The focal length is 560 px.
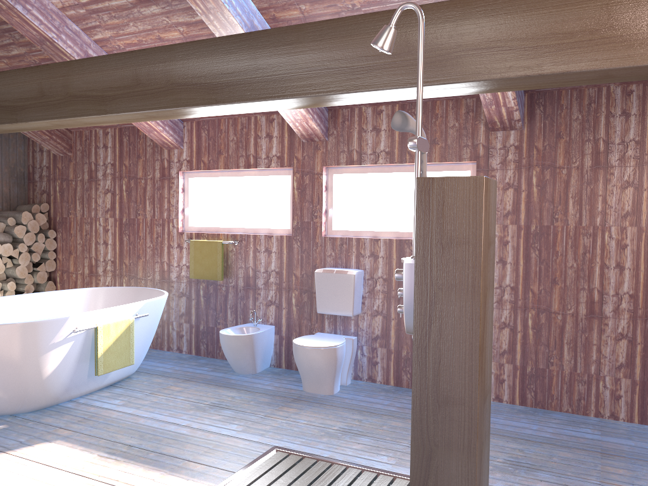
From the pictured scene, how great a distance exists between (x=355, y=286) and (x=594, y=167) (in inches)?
74.4

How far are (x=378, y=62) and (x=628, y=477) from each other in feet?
8.21

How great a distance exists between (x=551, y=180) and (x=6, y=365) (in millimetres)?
3738

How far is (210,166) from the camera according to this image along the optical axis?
5187mm

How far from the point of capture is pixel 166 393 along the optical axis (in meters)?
4.17

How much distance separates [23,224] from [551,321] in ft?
17.0

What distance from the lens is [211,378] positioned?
4.58 m

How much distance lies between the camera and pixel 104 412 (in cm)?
374

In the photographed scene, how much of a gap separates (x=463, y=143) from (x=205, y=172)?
2448mm

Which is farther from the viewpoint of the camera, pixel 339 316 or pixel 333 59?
pixel 339 316

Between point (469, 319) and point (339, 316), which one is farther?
point (339, 316)

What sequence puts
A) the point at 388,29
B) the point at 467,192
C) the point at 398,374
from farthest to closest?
the point at 398,374, the point at 388,29, the point at 467,192

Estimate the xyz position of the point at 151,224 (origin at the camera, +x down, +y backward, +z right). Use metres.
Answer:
(-0.18, -5.54, -1.70)

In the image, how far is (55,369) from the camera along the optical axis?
12.1 ft

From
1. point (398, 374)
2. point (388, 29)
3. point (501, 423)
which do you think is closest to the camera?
point (388, 29)

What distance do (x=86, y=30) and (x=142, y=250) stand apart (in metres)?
2.16

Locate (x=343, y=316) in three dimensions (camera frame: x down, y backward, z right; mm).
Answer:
(606, -4613, 164)

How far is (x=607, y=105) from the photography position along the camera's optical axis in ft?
12.1

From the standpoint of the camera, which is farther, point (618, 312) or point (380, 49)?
point (618, 312)

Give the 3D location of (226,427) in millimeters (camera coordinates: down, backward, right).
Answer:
(1154, -3512, -608)

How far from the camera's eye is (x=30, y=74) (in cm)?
406

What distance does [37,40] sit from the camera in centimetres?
411

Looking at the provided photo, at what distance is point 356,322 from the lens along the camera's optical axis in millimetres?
4564
